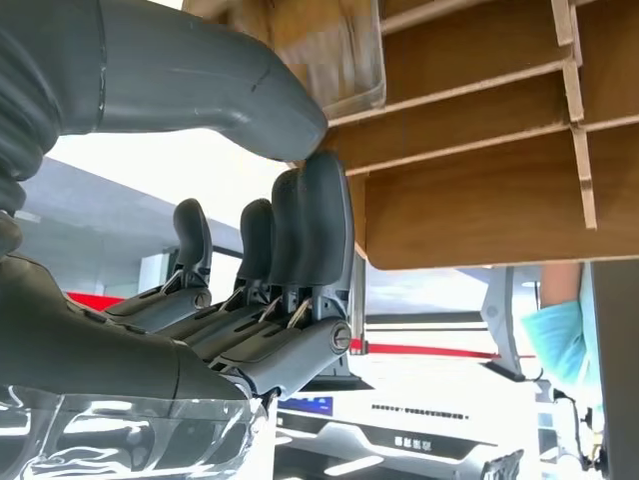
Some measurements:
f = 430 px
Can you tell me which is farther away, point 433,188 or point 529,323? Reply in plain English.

Point 529,323, I'd say.

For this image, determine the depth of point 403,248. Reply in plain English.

Its depth is about 8.4 in.

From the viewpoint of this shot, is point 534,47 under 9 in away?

Yes.

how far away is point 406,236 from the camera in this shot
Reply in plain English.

Estimated at 8.4 in.

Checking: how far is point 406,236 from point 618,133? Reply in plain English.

About 3.9 in.

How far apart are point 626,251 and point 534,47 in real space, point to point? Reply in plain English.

Around 3.6 in, point to point.

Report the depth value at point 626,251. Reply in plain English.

6.5 in.

